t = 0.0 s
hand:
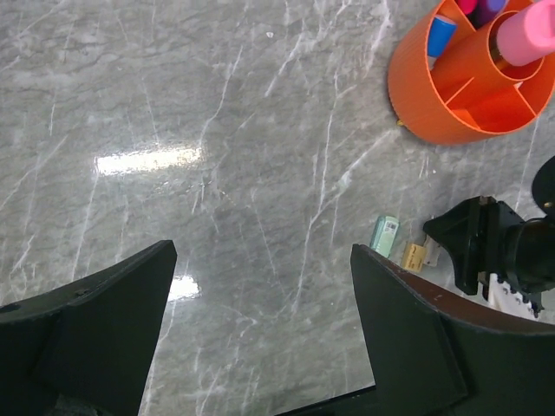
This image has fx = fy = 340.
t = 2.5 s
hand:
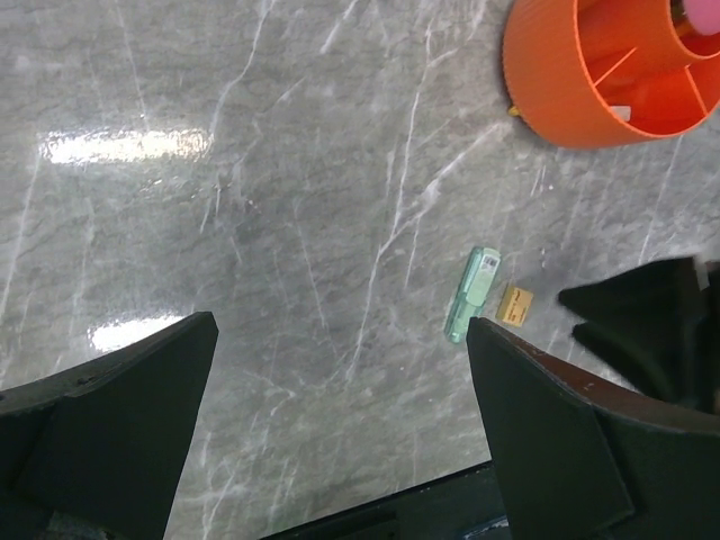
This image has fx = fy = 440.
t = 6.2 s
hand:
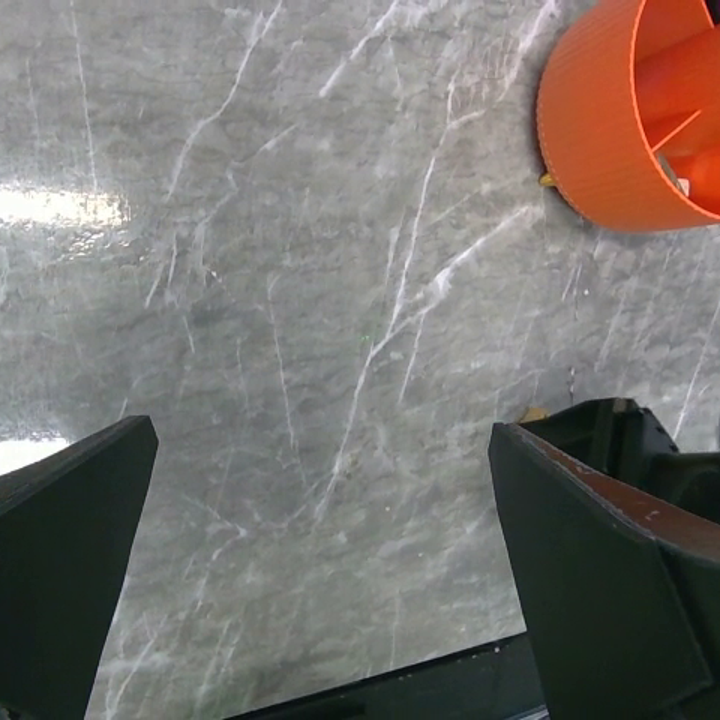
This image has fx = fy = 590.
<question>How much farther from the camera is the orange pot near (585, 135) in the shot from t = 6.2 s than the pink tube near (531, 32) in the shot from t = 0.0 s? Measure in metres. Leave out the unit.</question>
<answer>0.061</answer>
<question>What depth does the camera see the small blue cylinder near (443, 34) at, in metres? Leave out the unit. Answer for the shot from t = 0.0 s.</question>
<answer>0.321</answer>
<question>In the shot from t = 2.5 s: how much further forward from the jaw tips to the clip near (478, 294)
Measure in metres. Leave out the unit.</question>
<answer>0.142</answer>
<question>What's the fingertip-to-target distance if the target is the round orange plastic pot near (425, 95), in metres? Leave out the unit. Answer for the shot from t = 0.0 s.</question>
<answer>0.269</answer>
